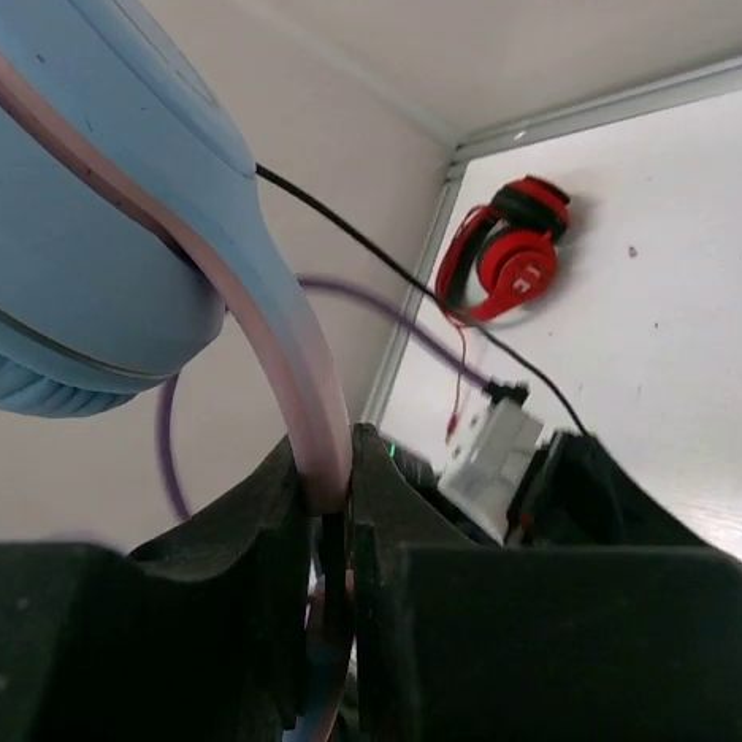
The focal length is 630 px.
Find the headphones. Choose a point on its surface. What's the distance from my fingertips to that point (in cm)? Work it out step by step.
Where the fingertips would meet: at (333, 437), depth ≈ 14.9 cm
Headphones: at (504, 241), depth ≈ 67.0 cm
Ahead = object depth − fingertip depth = 67.0 − 14.9 = 52.1 cm
Right of the fingertips ≈ 16.4 cm
Down from the fingertips ≈ -14.3 cm
Total distance = √(ahead² + right² + down²) = √(52.1² + 16.4² + (-14.3)²) = 56.5 cm
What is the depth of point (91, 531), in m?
0.771
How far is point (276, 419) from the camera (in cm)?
89.1
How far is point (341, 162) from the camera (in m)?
0.917
